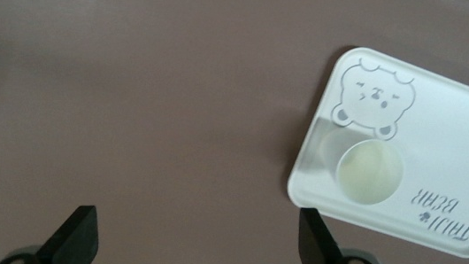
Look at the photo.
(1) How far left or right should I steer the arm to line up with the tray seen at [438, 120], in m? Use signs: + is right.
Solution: +0.298
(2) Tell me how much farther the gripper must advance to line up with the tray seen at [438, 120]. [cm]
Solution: 28.6
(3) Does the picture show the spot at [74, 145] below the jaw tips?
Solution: no
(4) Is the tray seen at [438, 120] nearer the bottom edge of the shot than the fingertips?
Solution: no
